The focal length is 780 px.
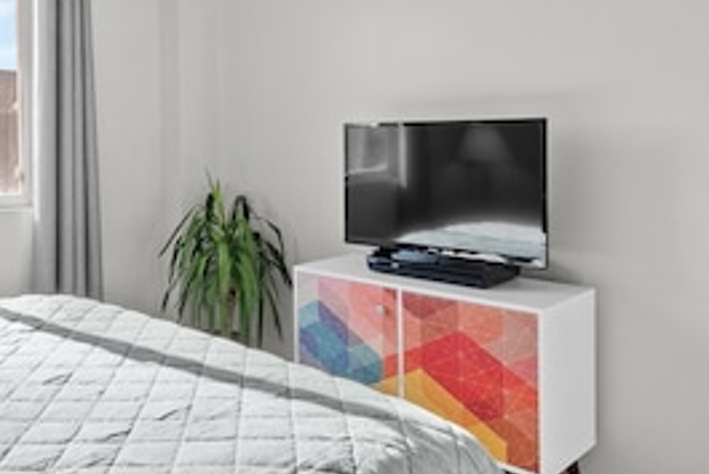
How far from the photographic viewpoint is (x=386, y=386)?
277cm

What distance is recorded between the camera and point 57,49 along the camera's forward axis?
122 inches

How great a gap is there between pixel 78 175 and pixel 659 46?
2210 millimetres

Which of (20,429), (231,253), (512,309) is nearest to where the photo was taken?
(20,429)

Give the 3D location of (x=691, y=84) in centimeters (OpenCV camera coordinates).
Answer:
(97, -46, 247)

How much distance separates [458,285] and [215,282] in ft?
3.85

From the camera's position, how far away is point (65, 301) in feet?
7.46

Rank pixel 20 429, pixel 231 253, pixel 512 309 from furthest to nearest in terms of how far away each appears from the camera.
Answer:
pixel 231 253 > pixel 512 309 > pixel 20 429

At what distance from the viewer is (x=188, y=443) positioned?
1.33 meters

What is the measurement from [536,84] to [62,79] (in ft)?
6.14

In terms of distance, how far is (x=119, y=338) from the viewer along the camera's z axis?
1923mm

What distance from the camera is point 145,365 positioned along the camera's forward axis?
5.68 ft

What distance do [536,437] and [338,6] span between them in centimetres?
183

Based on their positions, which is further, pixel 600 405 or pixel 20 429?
pixel 600 405

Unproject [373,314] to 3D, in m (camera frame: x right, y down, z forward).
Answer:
(0.04, 0.25, 2.78)

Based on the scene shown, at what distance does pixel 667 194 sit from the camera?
2565 mm

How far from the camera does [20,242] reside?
10.4ft

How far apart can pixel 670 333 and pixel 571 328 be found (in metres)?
0.30

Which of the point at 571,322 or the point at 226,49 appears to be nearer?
the point at 571,322

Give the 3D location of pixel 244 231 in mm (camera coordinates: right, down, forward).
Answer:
(-500, -30, 3488)

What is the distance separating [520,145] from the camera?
2602 mm

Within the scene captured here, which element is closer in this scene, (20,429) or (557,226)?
(20,429)

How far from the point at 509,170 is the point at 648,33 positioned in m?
0.58
